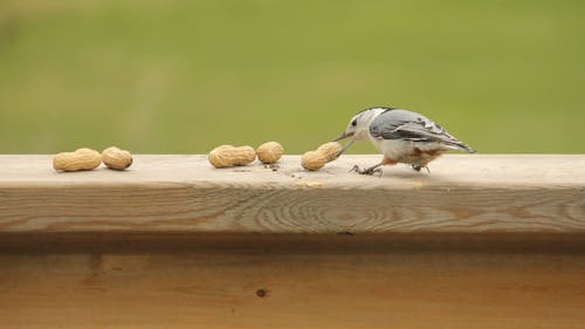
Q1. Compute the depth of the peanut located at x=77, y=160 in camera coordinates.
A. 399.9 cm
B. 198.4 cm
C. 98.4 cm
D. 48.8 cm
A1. C.

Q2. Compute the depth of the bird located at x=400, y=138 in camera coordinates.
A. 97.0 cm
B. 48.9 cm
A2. A.

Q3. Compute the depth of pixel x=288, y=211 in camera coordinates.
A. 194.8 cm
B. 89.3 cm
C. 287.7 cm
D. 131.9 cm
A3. B.

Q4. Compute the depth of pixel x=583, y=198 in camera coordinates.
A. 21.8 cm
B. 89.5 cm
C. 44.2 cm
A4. B.

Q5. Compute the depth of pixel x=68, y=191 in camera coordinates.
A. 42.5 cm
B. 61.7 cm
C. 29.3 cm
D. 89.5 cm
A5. D.

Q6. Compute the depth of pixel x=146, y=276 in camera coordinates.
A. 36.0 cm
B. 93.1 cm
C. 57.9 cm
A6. B.

